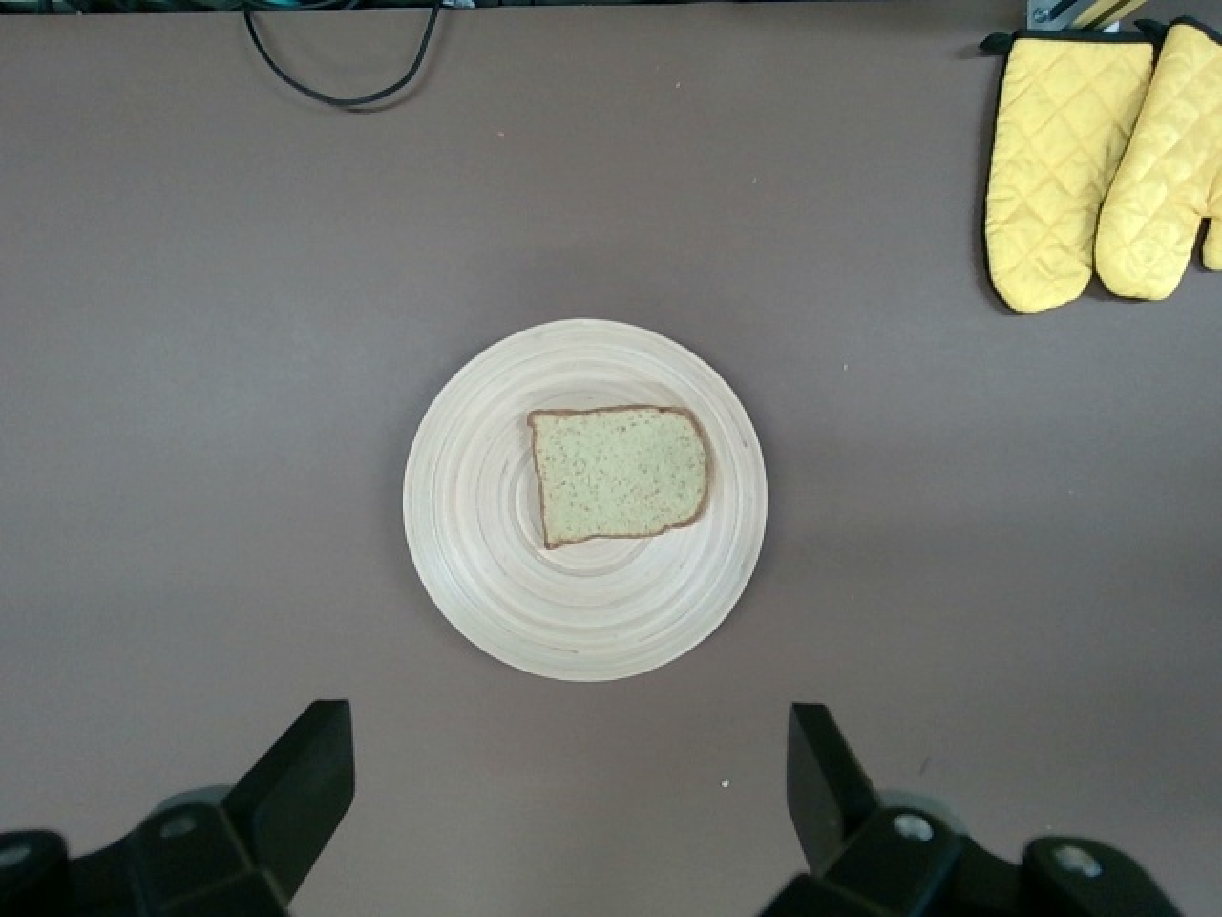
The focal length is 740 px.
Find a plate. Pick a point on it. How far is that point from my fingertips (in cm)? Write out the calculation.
Where the fingertips would meet: at (570, 746), depth ≈ 16.4 cm
Plate: at (600, 610), depth ≈ 64.9 cm
Ahead = object depth - fingertip depth = 64.9 - 16.4 = 48.5 cm
Right of the fingertips ≈ -0.4 cm
Down from the fingertips ≈ 6.4 cm
Total distance = √(ahead² + right² + down²) = √(48.5² + (-0.4)² + 6.4²) = 48.9 cm
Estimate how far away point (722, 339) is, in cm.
65.2
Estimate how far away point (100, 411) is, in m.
0.628
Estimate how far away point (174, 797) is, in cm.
65.8
